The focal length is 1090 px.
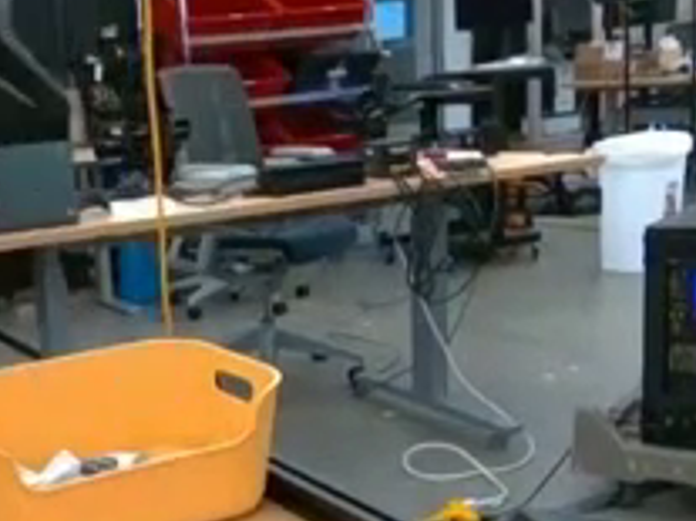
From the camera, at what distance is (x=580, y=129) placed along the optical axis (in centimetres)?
554.0

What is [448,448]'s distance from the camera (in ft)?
9.891

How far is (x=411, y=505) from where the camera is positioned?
2.653 meters

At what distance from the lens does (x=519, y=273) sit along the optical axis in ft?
16.550

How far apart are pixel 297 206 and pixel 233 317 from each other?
1210mm

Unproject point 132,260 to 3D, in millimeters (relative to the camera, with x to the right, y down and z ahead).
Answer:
(-800, -4, 4035)

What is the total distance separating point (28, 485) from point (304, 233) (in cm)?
328.6

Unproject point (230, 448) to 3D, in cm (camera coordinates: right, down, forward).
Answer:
(-6.4, 10.3, 59.7)

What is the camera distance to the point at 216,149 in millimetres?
3511

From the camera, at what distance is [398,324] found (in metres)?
3.911

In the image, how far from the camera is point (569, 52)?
551.8cm

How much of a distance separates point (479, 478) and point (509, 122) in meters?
2.839

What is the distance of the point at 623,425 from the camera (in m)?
2.723

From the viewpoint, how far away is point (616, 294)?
181.74 inches

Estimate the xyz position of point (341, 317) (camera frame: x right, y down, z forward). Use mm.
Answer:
(-38, 209, 4019)

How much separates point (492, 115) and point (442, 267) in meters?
2.092

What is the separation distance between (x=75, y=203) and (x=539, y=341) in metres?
2.079
